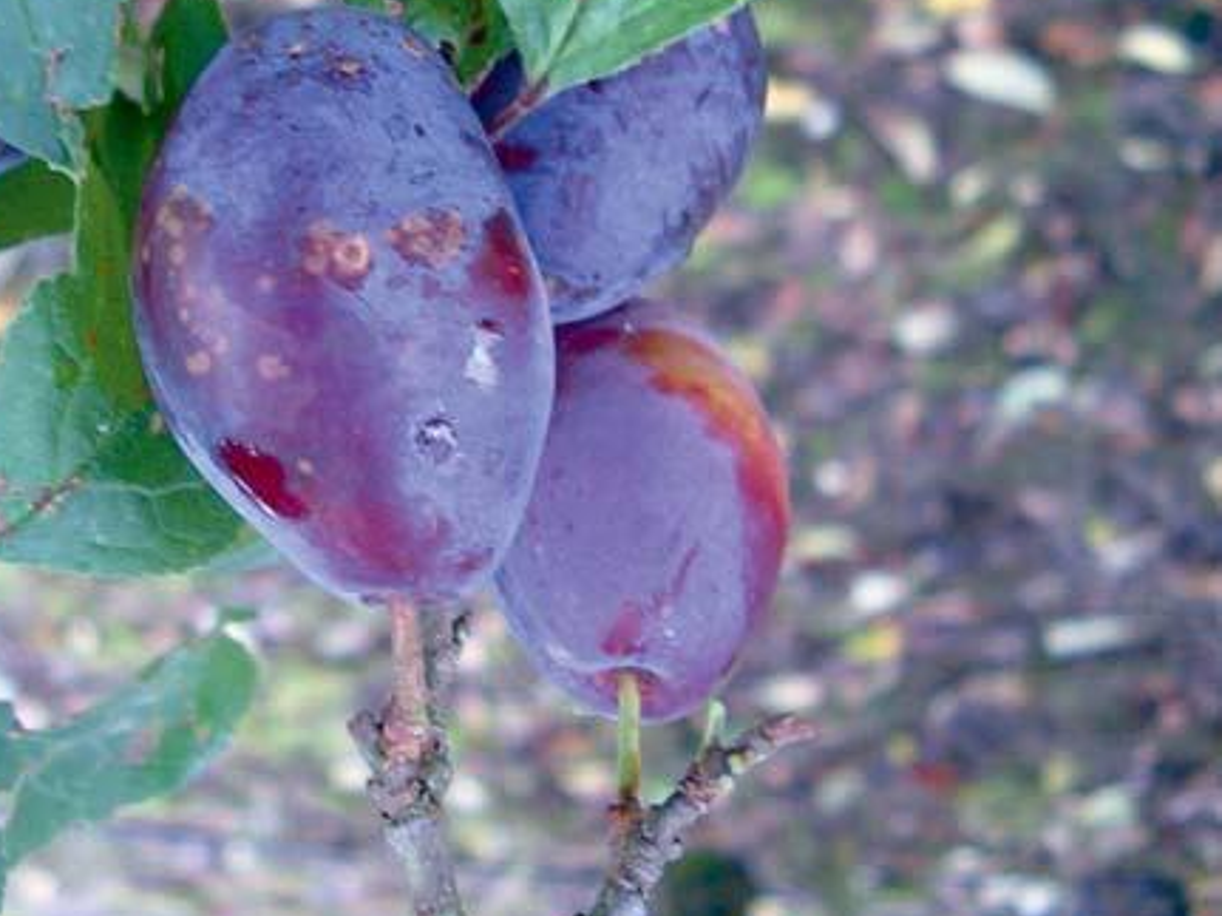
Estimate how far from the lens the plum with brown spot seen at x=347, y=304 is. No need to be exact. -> It's about 254 millimeters away.
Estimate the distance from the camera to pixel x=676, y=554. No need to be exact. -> Roughly 297 millimeters.
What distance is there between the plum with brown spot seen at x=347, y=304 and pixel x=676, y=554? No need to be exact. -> approx 61 millimeters
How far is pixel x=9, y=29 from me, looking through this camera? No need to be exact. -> I'd say 264 millimeters.
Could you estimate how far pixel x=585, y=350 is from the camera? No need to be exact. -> Roughly 302 millimeters.
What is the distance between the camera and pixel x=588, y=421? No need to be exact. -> Approximately 298 millimeters.
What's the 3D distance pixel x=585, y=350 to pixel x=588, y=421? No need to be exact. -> About 8 millimeters.
